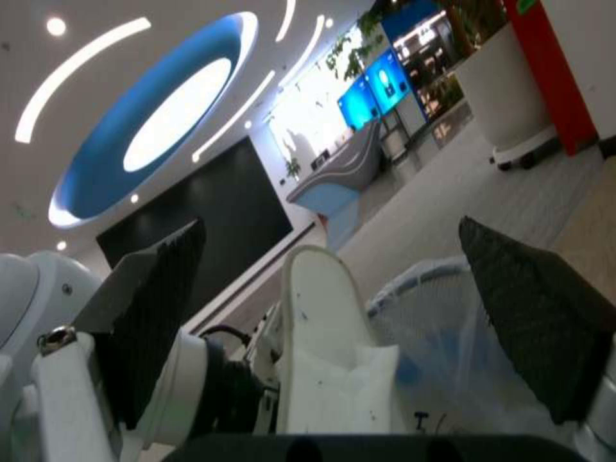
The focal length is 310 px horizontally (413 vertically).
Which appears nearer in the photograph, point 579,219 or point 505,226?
point 579,219

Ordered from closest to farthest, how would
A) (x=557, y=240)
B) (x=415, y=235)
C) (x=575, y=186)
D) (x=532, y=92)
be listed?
(x=557, y=240)
(x=575, y=186)
(x=532, y=92)
(x=415, y=235)

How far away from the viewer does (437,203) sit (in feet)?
6.826

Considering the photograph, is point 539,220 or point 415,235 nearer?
point 539,220

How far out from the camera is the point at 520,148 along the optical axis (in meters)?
1.481

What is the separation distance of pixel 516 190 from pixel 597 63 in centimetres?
46.4

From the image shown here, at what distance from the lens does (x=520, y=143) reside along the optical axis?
1488mm

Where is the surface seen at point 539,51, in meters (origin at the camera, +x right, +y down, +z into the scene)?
(0.944, -0.537, 1.261)

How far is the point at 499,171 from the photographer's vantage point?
1.763 metres

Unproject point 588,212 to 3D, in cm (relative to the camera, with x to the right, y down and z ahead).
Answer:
(82.4, -3.3, 91.0)

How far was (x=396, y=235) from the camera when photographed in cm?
214.0

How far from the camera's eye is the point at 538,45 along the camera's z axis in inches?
49.46

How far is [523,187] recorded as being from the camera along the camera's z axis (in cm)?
136.1

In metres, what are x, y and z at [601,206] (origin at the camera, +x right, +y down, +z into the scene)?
(0.844, -0.046, 0.890)

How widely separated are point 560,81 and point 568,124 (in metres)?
0.138

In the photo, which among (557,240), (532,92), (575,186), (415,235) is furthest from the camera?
(415,235)

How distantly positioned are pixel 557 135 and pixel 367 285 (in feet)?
3.363

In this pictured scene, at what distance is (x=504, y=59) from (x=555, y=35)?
21.3 cm

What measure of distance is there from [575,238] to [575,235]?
0.014 metres

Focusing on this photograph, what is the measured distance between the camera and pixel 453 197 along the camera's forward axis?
195.3cm

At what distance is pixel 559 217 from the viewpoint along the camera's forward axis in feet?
3.261

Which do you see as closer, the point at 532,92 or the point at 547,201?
the point at 547,201

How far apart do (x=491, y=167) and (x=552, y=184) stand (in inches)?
30.09
